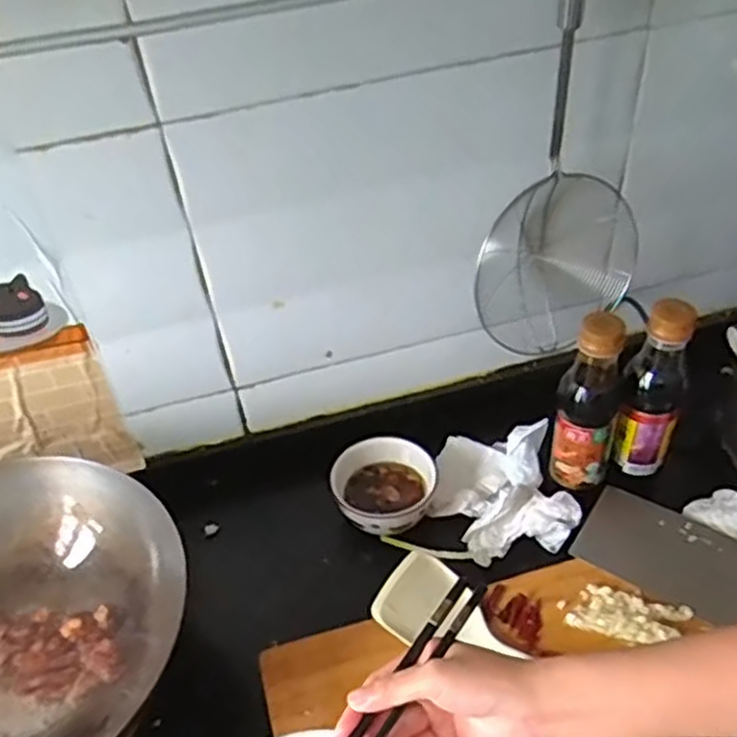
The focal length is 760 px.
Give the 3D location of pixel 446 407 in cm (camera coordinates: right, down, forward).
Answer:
(10.2, 5.4, 99.0)

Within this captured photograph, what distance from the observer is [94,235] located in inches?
28.70

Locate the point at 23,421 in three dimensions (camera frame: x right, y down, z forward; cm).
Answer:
(-37.5, 6.0, 82.8)

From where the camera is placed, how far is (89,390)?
32.54 inches

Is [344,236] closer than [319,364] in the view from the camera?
Yes

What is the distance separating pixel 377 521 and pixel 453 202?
350 millimetres

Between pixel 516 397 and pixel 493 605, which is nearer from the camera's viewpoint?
pixel 493 605

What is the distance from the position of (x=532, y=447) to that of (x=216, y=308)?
15.58 inches

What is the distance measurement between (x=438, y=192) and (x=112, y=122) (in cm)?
32.0

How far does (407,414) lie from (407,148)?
35.2 centimetres

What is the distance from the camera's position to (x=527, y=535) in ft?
2.672

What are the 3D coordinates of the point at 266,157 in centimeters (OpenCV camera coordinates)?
(-9.5, -19.3, 73.5)

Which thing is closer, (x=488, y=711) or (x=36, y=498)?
(x=488, y=711)

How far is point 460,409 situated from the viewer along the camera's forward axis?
3.282 ft

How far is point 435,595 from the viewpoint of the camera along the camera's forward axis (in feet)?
2.423

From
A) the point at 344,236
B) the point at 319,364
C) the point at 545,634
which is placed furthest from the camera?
the point at 319,364

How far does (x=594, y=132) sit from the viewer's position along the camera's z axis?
2.798 ft

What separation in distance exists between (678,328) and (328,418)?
1.394ft

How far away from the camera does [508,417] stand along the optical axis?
3.315ft

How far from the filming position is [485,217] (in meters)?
0.833

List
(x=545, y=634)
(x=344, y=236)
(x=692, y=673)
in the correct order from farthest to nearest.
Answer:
(x=344, y=236)
(x=545, y=634)
(x=692, y=673)

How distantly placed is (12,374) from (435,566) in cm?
47.9

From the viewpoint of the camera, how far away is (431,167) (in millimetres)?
779
